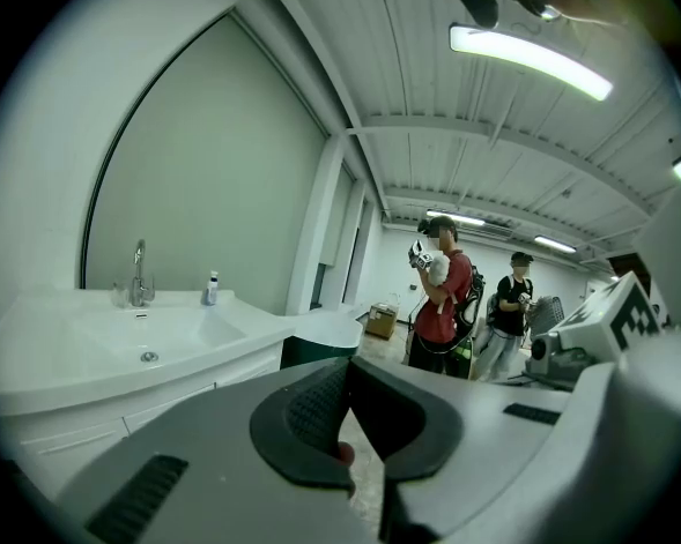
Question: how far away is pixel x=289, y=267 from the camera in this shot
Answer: It's about 1.606 m away.

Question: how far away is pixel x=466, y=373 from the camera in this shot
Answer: It's about 0.874 m away.

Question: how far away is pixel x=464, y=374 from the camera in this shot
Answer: It's about 0.878 m away.

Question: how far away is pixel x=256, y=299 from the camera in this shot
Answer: It's about 1.284 m away.

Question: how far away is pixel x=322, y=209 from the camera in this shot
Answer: It's about 1.656 m away.

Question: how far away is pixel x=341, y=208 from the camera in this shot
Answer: It's about 2.428 m away.

